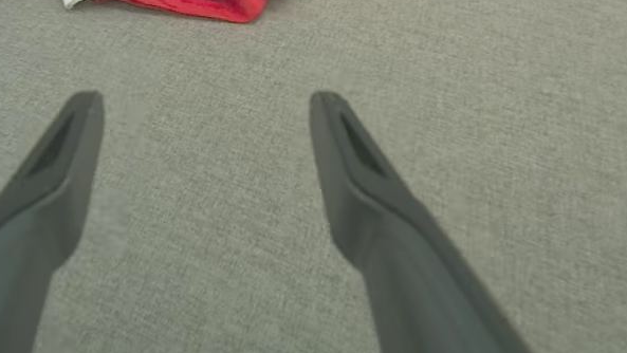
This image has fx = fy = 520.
**Length of the straight line joining the point at (368,352) and the point at (476,57)? [millimetres] Use a full sentence.**
The point at (368,352) and the point at (476,57) sit about 154 millimetres from each other.

**From this vantage point, how far off is the point at (483,154)? [millimetres] Use a full sentence.**
Seen from the camera, the point at (483,154) lies at a depth of 231 millimetres.

**In this photo, does the point at (188,143) lie less than 100 millimetres from the point the shot was taken from? (Y/N)**
N

**In three-dimensional space, how far apart are the point at (475,125) and the point at (188,143)? [millimetres] Use a full sentence.**
The point at (475,125) and the point at (188,143) sit about 122 millimetres from each other.

**camera to the point at (555,86) distance pls
[millimetres] Use a full sentence.**
In camera coordinates, the point at (555,86) has a depth of 261 millimetres.

**Quick one: depth of the point at (476,57)? [millimetres] Use a full sentence.**
From the viewpoint of this photo, the point at (476,57) is 266 millimetres away.

**Can you tell me whether the point at (475,125) or the point at (178,264) is closer to the camera? Use a full sentence.**
Comparing how far the point at (475,125) and the point at (178,264) are from the camera, the nearer is the point at (178,264).

**Give the depth of the point at (368,352) relative to the camera. [millimetres] Use a full sentence.**
The distance between the lens and the point at (368,352) is 183 millimetres.

